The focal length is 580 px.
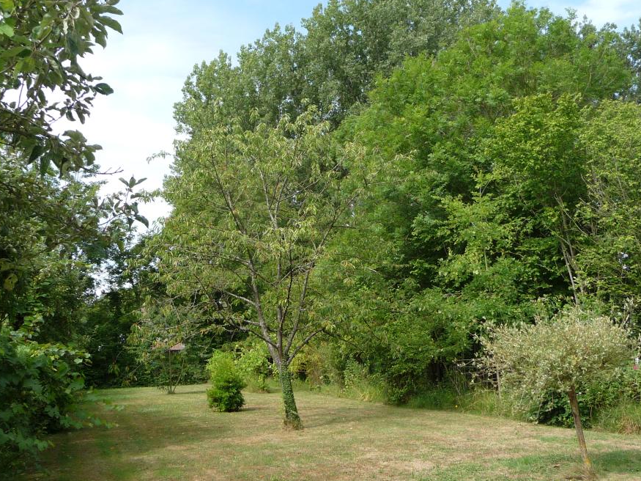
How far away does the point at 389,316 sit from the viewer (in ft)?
48.2

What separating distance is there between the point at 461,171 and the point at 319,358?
9.05 meters

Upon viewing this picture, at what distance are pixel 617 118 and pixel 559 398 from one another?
6479 millimetres

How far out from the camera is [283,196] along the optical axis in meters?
13.4

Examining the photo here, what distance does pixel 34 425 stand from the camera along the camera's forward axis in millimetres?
6348

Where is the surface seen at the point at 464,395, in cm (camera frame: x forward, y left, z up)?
(1511, -379, -407)

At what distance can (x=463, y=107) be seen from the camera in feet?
59.4

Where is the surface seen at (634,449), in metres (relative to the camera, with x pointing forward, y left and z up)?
(9.08, -4.97, -3.30)

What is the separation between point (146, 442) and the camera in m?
11.6

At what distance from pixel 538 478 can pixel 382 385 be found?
10390 mm

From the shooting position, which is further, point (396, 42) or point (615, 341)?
point (396, 42)

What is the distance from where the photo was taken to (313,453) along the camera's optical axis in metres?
9.74

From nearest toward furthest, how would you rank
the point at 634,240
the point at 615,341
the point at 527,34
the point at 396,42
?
the point at 615,341, the point at 634,240, the point at 527,34, the point at 396,42

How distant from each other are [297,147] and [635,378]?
8.12 meters

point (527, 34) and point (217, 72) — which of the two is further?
point (217, 72)

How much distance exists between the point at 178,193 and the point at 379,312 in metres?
5.72

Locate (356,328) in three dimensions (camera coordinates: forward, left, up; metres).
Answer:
(13.69, -0.85, -2.09)

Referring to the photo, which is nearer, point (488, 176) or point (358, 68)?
point (488, 176)

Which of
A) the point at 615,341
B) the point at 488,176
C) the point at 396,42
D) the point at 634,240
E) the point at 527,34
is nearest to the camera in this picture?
the point at 615,341

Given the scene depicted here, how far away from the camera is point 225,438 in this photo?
1178 centimetres

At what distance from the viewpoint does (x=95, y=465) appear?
9.17 meters

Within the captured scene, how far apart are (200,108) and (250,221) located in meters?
10.6

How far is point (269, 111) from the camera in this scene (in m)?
26.3
